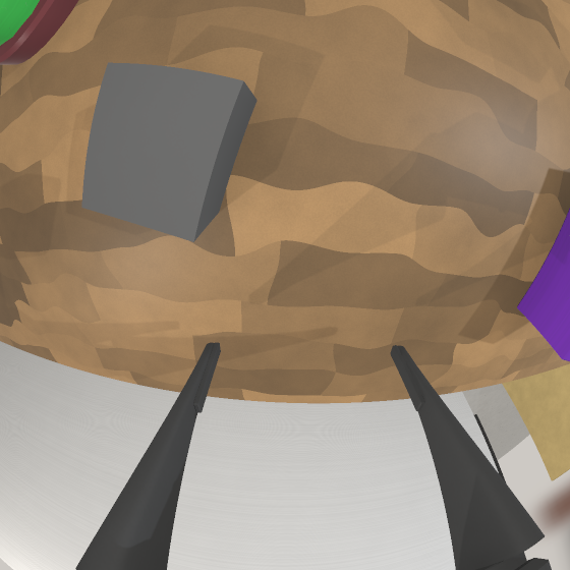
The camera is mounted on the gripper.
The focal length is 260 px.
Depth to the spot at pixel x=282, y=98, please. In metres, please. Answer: Around 0.086 m
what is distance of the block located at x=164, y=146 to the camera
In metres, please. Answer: Around 0.064 m
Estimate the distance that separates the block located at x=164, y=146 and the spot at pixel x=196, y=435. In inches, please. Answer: Around 21.3 in
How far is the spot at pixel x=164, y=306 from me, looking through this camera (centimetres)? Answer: Around 14.0 cm
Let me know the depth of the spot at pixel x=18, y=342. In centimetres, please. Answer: Around 17.1 cm
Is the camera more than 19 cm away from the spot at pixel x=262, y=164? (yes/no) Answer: No
